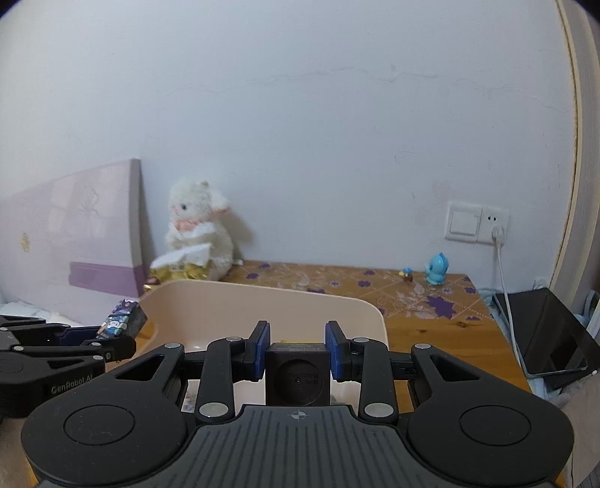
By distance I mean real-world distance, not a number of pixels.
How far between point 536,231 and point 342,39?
643 mm

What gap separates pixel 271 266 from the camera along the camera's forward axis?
0.670 meters

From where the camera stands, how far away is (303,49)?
0.469 metres

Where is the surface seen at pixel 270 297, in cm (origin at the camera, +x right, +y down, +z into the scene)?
(-3.2, 4.1, 34.8)

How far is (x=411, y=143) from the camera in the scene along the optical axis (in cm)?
51.5

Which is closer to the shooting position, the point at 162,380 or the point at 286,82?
the point at 162,380

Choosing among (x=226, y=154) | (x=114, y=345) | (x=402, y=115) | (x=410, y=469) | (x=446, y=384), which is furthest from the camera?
(x=226, y=154)

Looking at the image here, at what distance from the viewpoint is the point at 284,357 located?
109 millimetres

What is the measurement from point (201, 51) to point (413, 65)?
0.481 m

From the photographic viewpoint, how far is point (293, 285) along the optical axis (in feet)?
1.919

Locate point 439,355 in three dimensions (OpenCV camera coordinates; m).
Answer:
(0.048, 0.030, 0.082)

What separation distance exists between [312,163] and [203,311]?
0.382 meters

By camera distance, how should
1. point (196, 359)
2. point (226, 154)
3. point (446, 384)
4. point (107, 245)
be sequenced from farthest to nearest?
1. point (107, 245)
2. point (226, 154)
3. point (196, 359)
4. point (446, 384)

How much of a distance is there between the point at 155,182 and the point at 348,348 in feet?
2.389

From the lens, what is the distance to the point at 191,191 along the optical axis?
554mm

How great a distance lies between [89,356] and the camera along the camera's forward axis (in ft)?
0.438

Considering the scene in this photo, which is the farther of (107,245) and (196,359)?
(107,245)

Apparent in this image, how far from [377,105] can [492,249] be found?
0.431 metres

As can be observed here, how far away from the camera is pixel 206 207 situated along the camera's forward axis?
1.857ft

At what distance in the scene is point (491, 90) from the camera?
41.5 cm

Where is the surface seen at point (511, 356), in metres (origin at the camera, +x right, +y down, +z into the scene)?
(0.350, 0.149, 0.342)

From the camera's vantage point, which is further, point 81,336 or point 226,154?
point 226,154

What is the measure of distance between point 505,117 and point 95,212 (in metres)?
1.090
